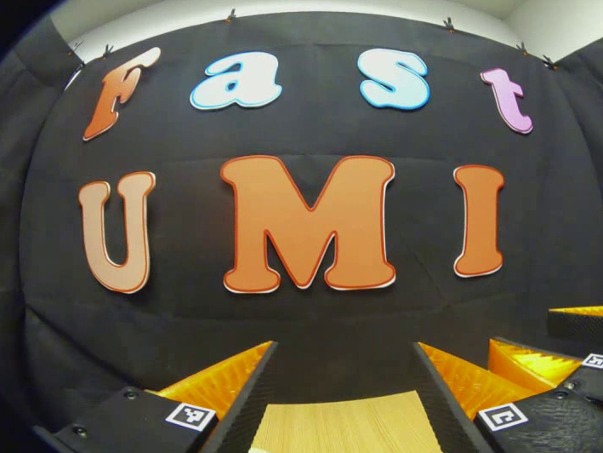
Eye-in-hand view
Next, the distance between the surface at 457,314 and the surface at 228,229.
63 centimetres

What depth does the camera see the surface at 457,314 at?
59 centimetres

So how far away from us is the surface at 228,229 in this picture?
63 centimetres

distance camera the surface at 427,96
61 centimetres

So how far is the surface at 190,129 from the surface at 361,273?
61 centimetres

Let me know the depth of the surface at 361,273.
60 centimetres

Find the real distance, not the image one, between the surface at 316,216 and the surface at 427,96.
48 centimetres

